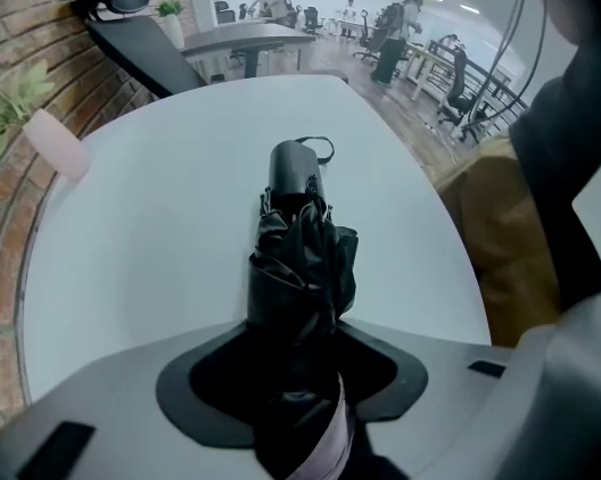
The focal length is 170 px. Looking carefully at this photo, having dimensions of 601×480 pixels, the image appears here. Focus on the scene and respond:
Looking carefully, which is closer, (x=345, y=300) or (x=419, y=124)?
(x=345, y=300)

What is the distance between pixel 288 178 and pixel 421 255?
134mm

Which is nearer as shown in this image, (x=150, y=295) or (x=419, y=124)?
(x=150, y=295)

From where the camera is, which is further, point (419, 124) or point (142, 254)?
point (419, 124)

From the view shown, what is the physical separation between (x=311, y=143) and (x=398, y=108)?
2.582m

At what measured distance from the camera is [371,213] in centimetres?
14.9

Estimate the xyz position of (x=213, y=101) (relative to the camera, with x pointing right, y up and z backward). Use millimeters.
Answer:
(-134, 220, -205)

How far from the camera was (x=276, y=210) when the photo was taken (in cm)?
9.1

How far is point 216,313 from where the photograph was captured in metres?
0.106

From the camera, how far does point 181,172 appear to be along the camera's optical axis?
0.149 metres

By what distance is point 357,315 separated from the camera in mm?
116

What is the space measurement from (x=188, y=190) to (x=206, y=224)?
0.047m

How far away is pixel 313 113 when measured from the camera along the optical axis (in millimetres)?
202

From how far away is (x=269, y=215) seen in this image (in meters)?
0.088

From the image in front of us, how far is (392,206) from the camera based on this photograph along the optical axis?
155mm

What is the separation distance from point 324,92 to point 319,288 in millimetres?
311

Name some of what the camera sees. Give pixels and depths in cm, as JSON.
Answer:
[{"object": "folded umbrella", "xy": [299, 256], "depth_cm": 7.6}, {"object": "white table", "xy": [154, 228], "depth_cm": 12.4}]

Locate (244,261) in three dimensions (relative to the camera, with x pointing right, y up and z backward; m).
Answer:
(-0.041, -0.016, -0.122)
